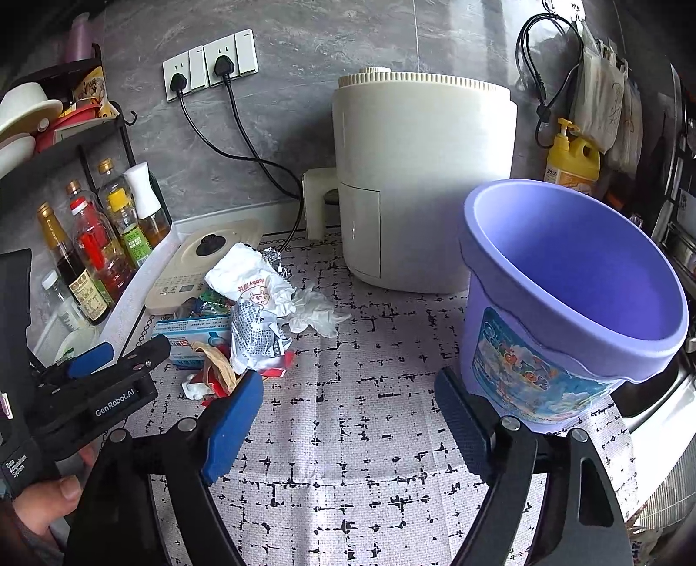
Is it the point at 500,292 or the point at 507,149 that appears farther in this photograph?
the point at 507,149

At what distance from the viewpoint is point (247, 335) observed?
20.3 centimetres

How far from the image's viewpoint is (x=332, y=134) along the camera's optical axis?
0.39 meters

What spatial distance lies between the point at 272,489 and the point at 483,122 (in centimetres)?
36.6

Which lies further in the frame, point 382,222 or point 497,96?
point 382,222

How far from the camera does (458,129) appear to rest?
185 millimetres

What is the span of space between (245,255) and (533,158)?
22.11 inches

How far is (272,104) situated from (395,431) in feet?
1.59

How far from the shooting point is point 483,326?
160mm

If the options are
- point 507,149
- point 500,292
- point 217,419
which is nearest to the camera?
point 217,419

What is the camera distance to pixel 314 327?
283mm

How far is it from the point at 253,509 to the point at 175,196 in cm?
54.3

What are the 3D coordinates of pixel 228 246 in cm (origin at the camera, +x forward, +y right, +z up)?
(40.5, -19.7, 8.6)

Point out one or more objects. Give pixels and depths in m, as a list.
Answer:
- white tissue (313, 309): 0.293 m
- empty purple bucket (565, 283): 0.211 m
- cream air fryer (417, 183): 0.228 m

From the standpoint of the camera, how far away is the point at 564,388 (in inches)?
4.37

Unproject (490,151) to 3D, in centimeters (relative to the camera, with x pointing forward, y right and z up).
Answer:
(19.7, 13.4, 13.7)

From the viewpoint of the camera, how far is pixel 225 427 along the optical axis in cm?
7.2

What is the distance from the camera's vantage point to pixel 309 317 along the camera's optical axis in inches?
11.28
